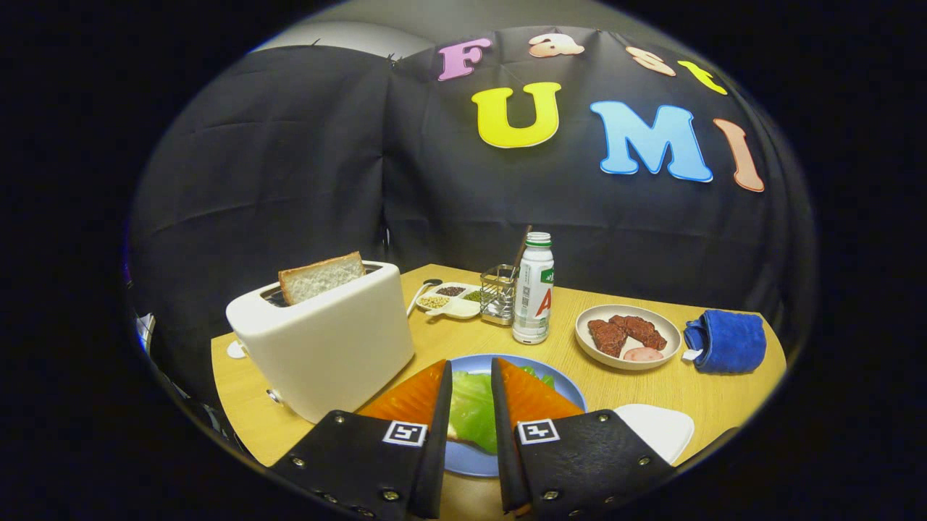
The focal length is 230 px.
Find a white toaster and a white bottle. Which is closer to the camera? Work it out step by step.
White toaster: pixel (329, 340), depth ≈ 17.4 cm
White bottle: pixel (533, 289), depth ≈ 33.2 cm
Comparison: 17.4 < 33.2
Closer to the camera: white toaster
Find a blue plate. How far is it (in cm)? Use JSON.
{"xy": [568, 389], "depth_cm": 21.6}
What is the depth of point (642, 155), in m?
0.441
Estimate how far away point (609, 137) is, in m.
0.476
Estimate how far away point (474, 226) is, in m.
0.746
